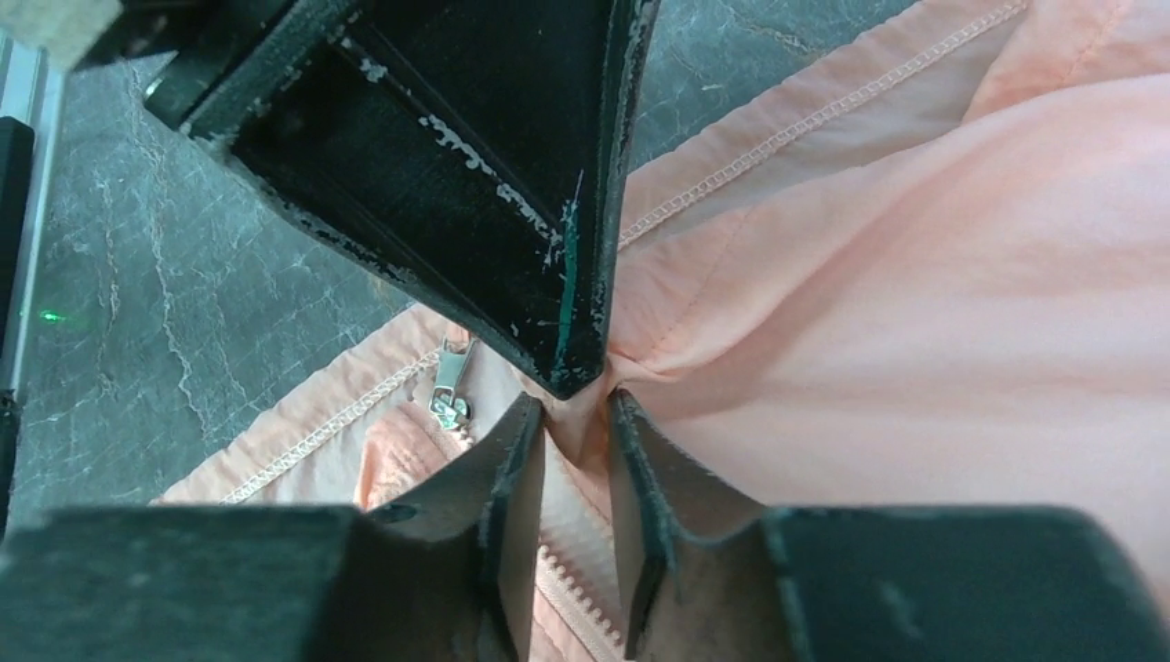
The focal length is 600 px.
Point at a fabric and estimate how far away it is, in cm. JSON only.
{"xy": [891, 330], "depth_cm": 15.1}
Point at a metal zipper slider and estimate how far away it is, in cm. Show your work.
Location: (449, 407)
Edge pixels: (448, 429), (454, 350)
Size in the image = √((454 - 448)² + (429 - 350)²) = 79 px
Real size ≈ 2.5 cm
Distance from the camera = focal length × real size / size in the image = 600 × 2.5 / 79 = 19.0 cm
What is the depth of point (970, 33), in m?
0.177
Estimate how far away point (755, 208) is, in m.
0.169
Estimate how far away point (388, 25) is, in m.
0.075
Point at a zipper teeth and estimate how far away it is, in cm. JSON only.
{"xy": [599, 635], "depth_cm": 15.2}
